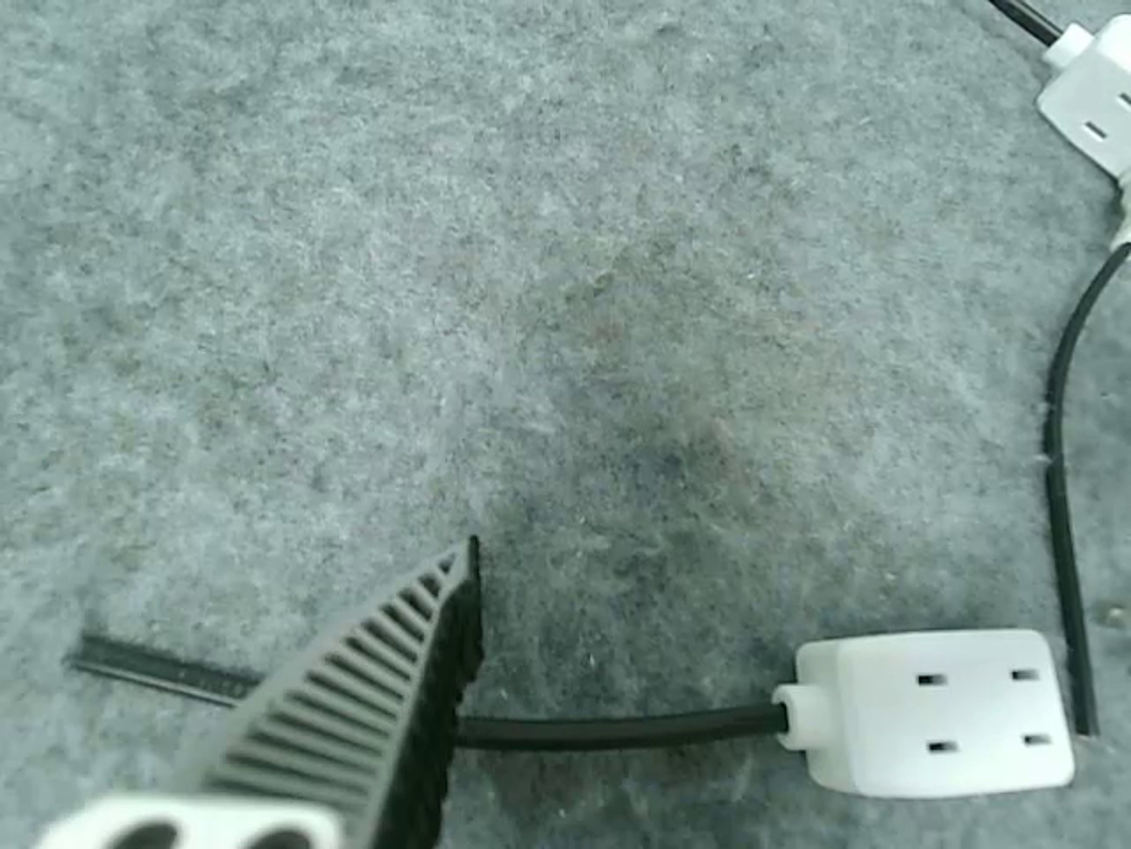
Query: How big is the white outlet socket along its longest side, in cm?
Result: Approx. 5.6 centimeters.
Query: Distance of the white outlet socket from the lens, in cm?
Result: Approx. 14.9 centimeters.
